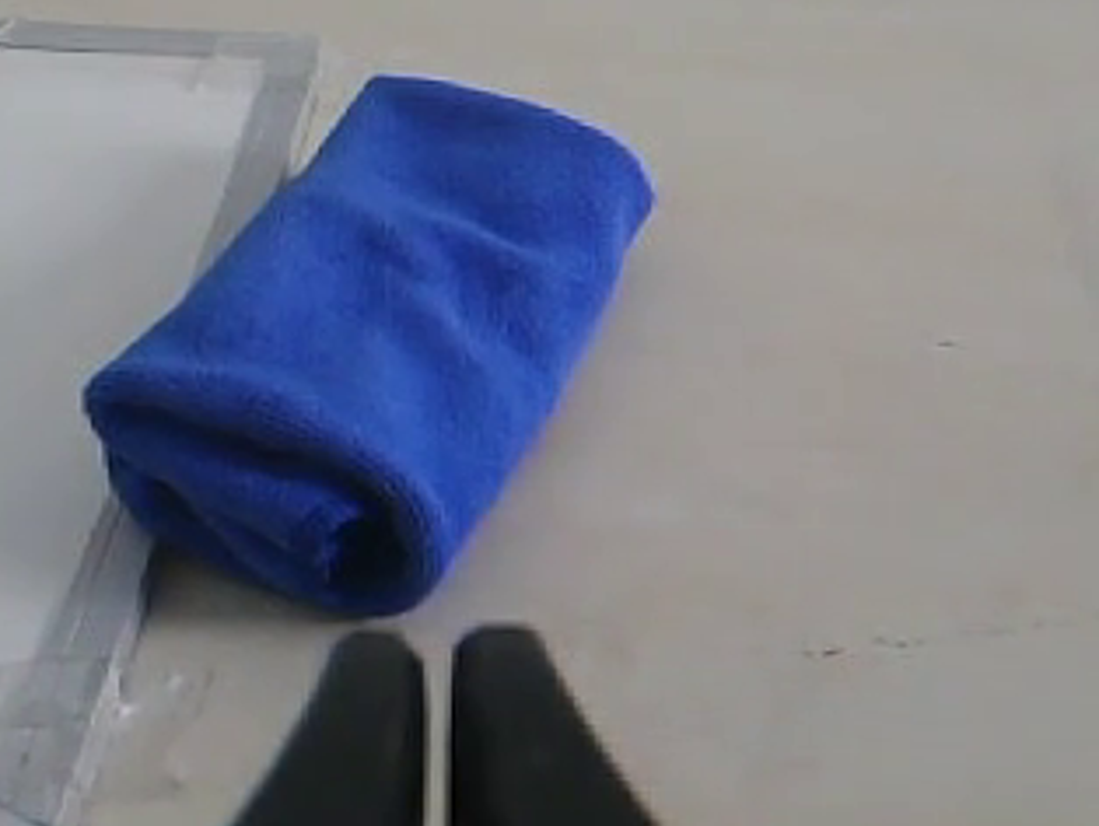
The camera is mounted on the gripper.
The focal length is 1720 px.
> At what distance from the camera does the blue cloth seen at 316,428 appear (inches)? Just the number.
12.6
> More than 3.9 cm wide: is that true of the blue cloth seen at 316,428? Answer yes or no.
yes
